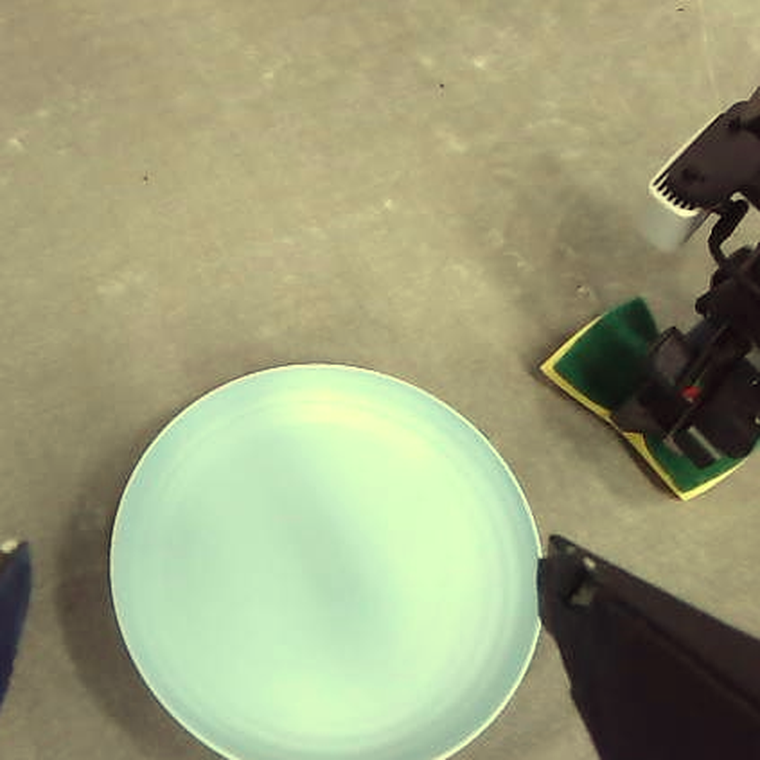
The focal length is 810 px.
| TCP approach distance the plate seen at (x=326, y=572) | 22 cm |
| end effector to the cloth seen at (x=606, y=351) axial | 30 cm |
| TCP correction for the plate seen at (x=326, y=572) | 2 cm to the right, 14 cm down |
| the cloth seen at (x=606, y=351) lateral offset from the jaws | 17 cm to the right |
